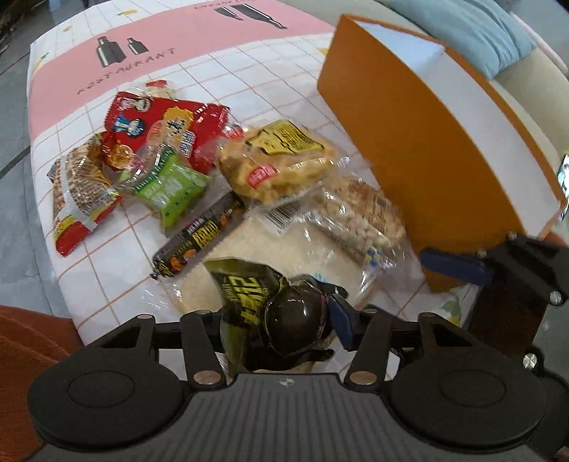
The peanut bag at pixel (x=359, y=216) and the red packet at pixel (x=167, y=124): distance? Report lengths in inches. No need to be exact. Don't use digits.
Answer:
seven inches
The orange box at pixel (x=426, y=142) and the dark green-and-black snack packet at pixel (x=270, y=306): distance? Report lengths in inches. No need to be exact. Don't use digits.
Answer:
seven inches
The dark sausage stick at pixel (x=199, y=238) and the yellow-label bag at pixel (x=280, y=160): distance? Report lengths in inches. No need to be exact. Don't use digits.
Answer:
three inches
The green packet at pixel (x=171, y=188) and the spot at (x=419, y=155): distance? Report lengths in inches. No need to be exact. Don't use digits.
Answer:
eight inches
